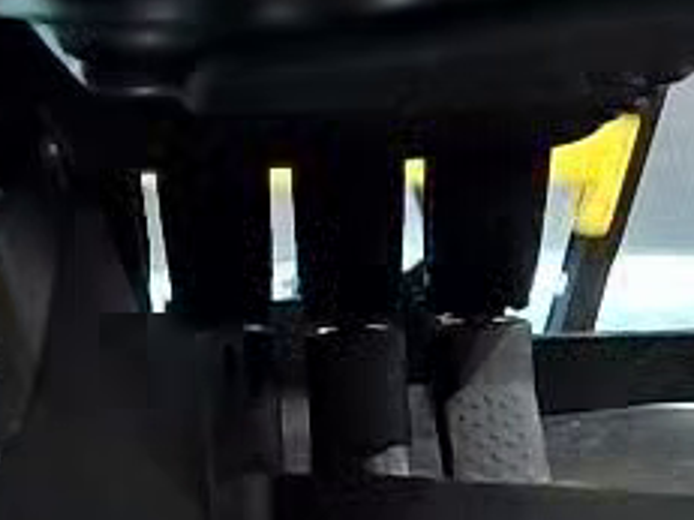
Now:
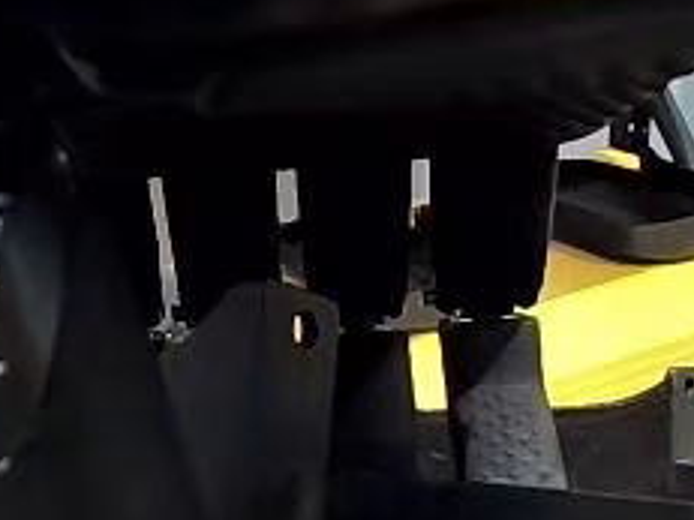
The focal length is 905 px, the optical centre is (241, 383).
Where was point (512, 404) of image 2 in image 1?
moved
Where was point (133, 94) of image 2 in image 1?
on the gripper
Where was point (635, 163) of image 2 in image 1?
out of view
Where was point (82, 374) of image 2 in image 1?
on the gripper
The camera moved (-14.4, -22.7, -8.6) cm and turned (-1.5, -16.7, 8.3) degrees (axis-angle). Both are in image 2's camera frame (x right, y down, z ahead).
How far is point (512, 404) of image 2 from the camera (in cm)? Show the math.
Match in image 1: it moved, so can't triangulate
Depth ≈ 11.9 cm
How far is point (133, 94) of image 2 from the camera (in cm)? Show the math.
Match in image 1: it moves with the camera, so can't triangulate
Depth ≈ 6.3 cm
